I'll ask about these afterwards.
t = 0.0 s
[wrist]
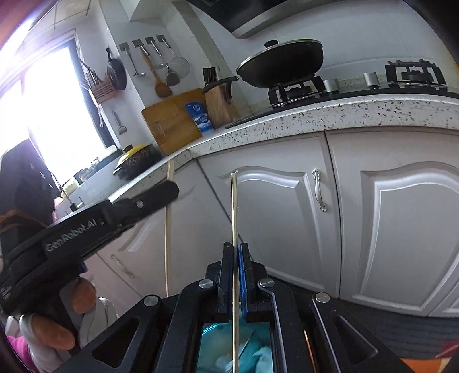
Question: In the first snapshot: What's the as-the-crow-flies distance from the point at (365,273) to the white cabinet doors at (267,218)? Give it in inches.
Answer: 14.6

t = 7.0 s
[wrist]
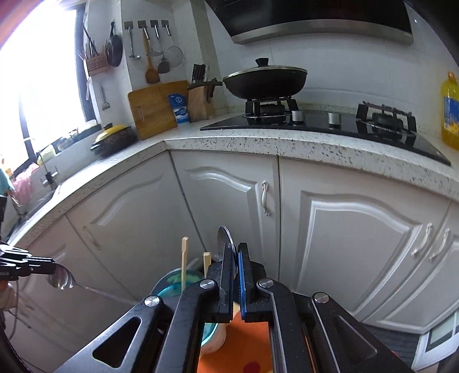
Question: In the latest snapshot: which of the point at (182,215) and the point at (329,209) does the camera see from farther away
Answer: point at (182,215)

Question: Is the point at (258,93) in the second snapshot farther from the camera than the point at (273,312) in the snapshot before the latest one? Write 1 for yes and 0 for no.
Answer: 1

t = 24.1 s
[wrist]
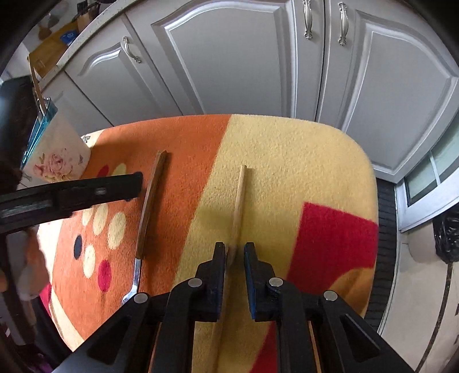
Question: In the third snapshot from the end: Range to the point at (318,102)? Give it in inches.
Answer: 10.5

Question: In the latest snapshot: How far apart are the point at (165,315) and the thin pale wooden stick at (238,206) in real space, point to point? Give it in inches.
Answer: 3.9

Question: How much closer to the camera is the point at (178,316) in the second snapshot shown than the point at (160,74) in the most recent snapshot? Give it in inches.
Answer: 13.3

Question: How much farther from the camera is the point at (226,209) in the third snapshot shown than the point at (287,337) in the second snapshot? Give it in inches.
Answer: 3.8

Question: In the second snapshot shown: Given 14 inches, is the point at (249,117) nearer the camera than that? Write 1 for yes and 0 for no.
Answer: 0

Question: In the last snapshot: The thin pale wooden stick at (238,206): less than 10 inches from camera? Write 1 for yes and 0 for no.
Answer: 1

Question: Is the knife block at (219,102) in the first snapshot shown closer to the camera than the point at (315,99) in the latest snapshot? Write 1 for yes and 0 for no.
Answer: 0

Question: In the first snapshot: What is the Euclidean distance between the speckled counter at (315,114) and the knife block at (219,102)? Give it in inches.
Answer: 26.6

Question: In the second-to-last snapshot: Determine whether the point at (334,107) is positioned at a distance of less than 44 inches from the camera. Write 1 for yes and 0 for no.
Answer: 1

